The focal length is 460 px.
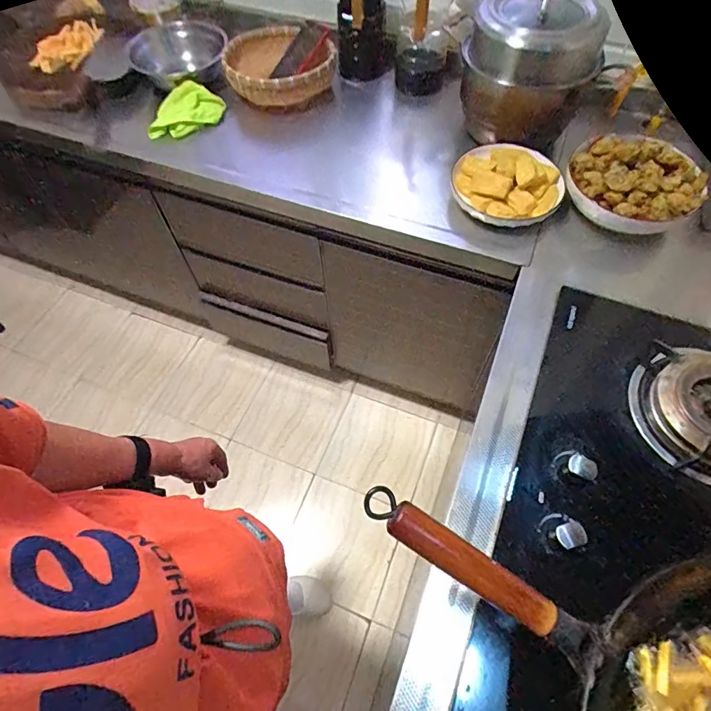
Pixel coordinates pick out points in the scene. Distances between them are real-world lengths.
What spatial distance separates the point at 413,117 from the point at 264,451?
1021 mm

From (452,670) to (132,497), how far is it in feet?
1.31

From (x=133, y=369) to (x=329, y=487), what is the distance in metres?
0.84

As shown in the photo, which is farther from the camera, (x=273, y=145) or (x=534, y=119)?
(x=273, y=145)

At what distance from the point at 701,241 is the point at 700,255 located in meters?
0.02

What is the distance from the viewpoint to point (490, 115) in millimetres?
880

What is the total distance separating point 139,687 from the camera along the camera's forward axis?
0.23 m

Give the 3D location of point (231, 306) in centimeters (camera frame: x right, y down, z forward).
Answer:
(-35.5, -13.9, 130.0)

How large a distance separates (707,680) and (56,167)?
1644mm

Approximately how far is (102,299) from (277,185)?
1.01 m

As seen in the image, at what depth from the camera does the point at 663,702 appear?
1.350ft

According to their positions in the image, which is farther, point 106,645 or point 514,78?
point 514,78

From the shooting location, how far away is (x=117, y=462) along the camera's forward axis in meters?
0.51

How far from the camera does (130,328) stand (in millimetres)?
1689

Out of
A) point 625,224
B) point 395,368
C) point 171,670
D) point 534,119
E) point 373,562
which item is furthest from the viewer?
point 395,368

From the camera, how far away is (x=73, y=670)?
0.656 feet

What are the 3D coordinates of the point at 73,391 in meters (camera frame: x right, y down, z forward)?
(-1.003, 0.128, 1.620)

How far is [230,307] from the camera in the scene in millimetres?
1298

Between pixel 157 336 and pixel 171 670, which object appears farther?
pixel 157 336

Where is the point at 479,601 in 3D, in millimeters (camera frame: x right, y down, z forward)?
(147, 292, 540)

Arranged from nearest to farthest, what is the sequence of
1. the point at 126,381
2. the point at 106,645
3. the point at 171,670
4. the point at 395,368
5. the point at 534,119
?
the point at 106,645 < the point at 171,670 < the point at 534,119 < the point at 395,368 < the point at 126,381

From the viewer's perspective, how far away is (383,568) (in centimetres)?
124.8

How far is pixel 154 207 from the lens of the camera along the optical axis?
3.814 feet
